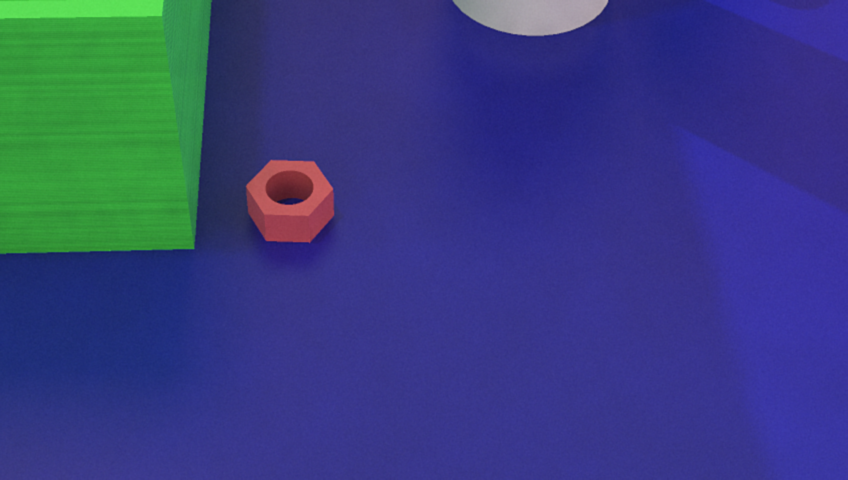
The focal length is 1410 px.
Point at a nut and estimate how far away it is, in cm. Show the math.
Pixel: (290, 185)
Opposite edges: (247, 201), (332, 201)
Span in the image = 332 − 247 = 85 px
Physical span ≈ 2.2 cm
Depth = focal length × physical span ÷ span in the image = 1410 × 2.2 ÷ 85 = 36.5 cm
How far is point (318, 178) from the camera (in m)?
0.360
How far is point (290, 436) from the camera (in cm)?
31.9
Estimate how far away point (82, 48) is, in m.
0.306
